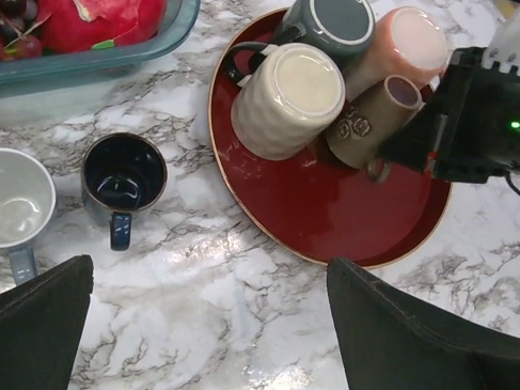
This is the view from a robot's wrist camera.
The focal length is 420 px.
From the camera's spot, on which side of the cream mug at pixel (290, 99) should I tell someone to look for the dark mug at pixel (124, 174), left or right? left
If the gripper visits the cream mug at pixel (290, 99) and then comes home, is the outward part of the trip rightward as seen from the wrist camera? yes
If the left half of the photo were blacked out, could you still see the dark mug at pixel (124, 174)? no
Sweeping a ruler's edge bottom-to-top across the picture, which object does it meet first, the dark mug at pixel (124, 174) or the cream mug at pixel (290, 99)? the dark mug
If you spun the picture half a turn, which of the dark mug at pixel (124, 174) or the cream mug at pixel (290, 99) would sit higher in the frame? the dark mug
